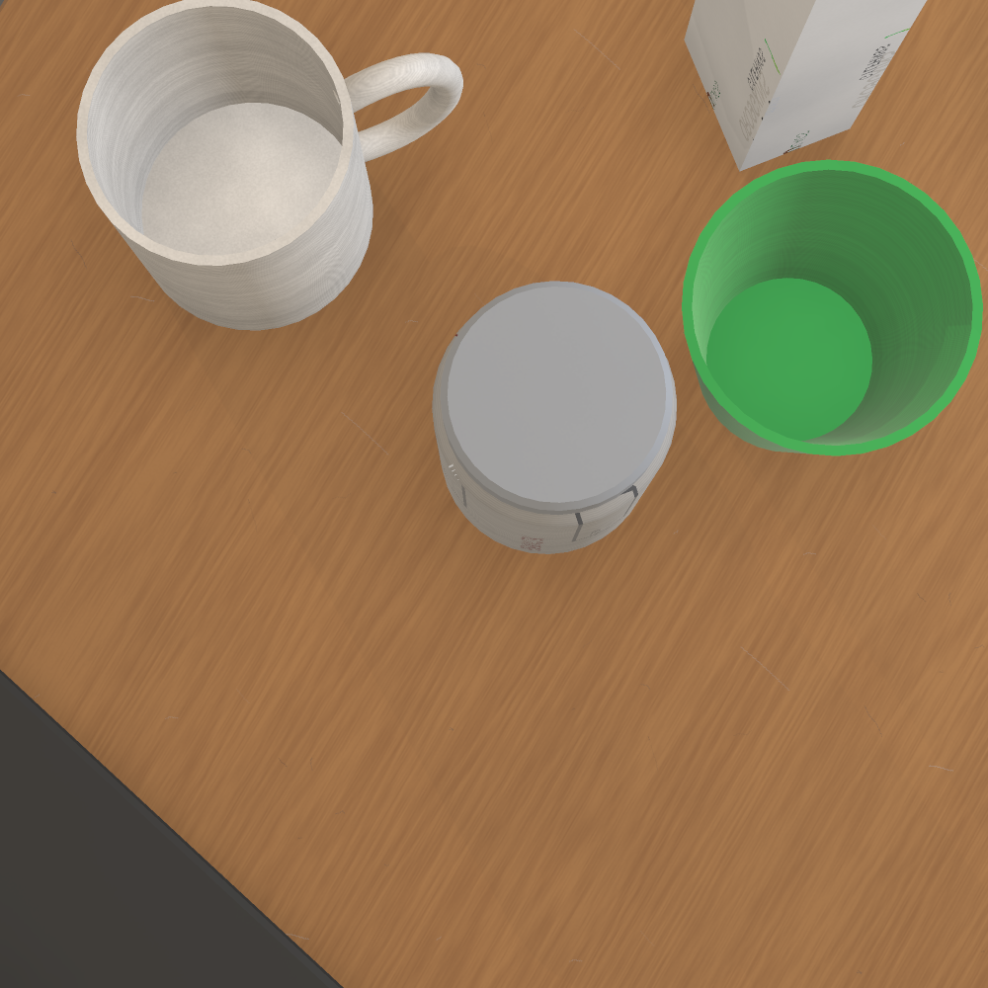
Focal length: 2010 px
Looking at this photo, what's the depth of the spot at pixel column 528, row 781? -> roughly 65.4 centimeters
Looking at this photo, what's the depth of the mug near column 244, row 155? -> roughly 67.3 centimeters
Looking at this photo, what's the depth of the jar near column 552, row 415? -> roughly 55.0 centimeters
Looking at this photo, what's the depth of the cup near column 830, row 309? -> roughly 66.7 centimeters
Looking at this photo, what's the depth of the spot at pixel column 285, row 152? -> roughly 67.3 centimeters
Looking at this photo, what's the depth of the spot at pixel column 358, row 605? -> roughly 66.0 centimeters
dist the spot at pixel column 358, row 605 to the spot at pixel column 594, row 539? -> roughly 8.1 centimeters
